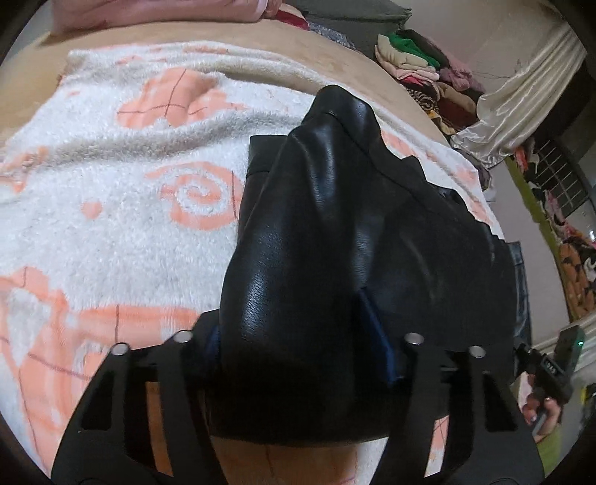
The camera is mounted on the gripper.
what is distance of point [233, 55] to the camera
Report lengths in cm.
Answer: It's roughly 25.9 centimetres from the lens.
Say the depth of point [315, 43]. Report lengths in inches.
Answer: Estimated at 27.3 inches.
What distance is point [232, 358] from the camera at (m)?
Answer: Its depth is about 0.074 metres.
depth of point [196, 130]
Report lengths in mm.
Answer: 153 millimetres, roughly.
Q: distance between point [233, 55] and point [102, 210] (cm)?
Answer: Around 30.8 centimetres, point to point.
